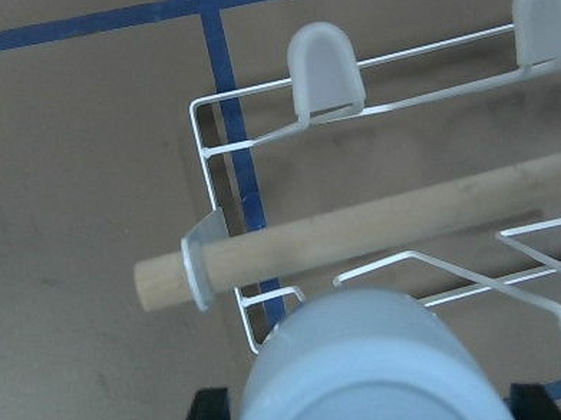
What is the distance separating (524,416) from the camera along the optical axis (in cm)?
13.9

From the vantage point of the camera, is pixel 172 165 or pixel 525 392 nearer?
pixel 525 392

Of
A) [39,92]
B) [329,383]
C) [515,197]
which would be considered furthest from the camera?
[39,92]

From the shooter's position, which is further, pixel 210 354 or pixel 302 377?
pixel 210 354

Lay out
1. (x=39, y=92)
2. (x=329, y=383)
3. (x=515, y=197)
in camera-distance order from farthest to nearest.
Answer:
(x=39, y=92), (x=515, y=197), (x=329, y=383)

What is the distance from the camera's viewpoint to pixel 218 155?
0.34 metres

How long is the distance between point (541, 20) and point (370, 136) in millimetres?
162

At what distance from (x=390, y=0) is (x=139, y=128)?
146 mm

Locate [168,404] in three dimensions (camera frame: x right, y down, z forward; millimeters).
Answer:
(-56, 99, 347)

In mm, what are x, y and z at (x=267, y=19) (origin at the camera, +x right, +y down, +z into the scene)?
(-7, -99, 339)

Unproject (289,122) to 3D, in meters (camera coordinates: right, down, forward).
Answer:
(0.004, -0.045, 0.340)

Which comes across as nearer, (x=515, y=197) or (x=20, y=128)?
(x=515, y=197)

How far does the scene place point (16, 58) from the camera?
33.9 centimetres

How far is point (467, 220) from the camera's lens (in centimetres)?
17.3

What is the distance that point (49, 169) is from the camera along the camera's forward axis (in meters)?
0.34

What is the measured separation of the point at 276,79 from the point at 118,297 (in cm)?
13.7

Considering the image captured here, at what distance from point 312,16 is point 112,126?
0.383 ft

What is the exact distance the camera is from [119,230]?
0.34 metres

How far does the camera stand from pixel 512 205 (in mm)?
173

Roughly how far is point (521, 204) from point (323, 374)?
0.08m

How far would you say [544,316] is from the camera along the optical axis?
34.9 cm

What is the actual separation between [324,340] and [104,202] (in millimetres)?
231

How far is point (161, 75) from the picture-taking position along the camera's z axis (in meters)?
0.34
